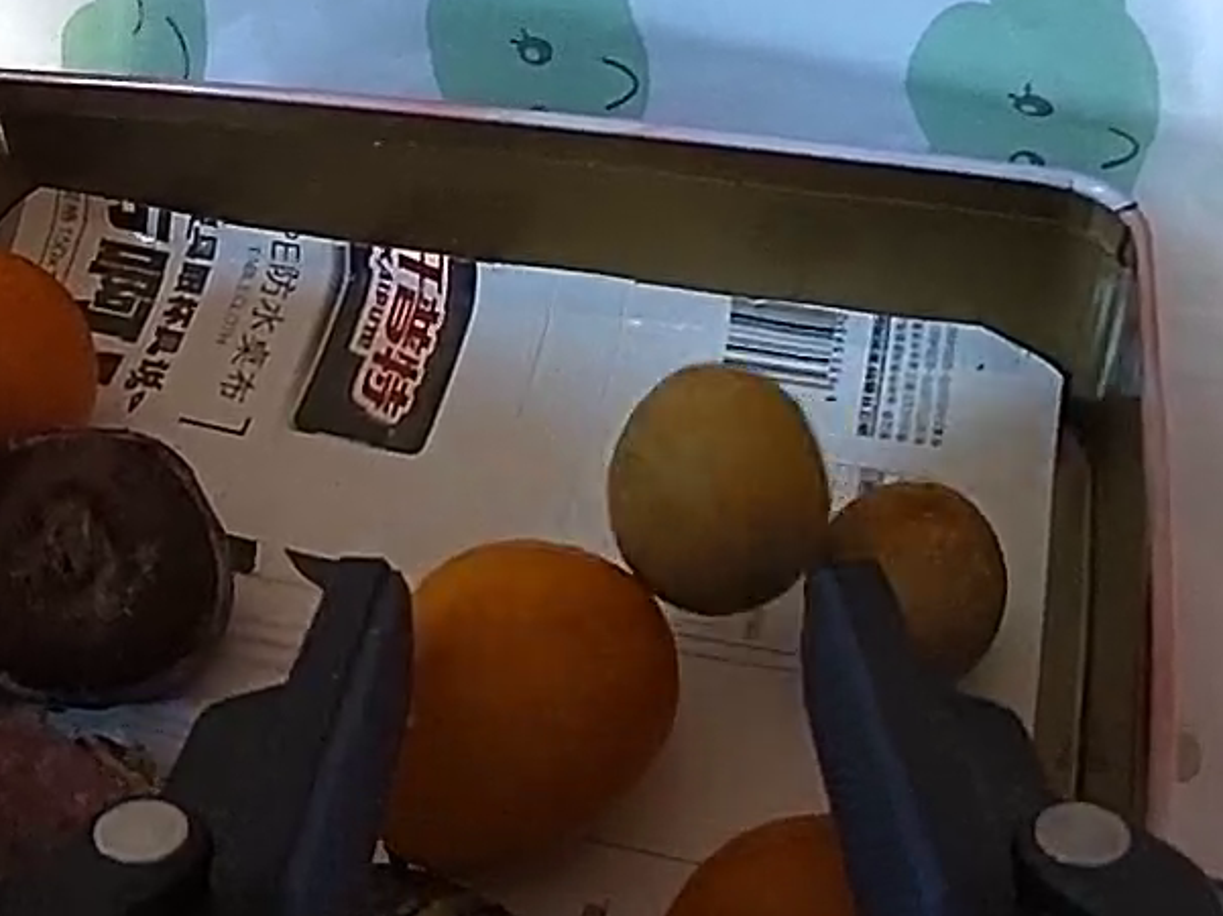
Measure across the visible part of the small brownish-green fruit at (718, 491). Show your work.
Actual size ≈ 2.8 cm
Opposite edges: (718, 365), (718, 613)
Size in the image = 613 - 365 = 248 px
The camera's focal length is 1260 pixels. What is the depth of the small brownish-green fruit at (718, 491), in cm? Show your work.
Distance from the camera = focal length * actual size / size in the image = 1260 * 2.8 / 248 = 14.2 cm
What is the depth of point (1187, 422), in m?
0.182
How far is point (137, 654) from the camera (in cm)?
14.7
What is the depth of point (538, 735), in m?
0.126
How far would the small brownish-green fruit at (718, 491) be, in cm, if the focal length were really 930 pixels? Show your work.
Distance from the camera = focal length * actual size / size in the image = 930 * 2.8 / 248 = 10.5 cm
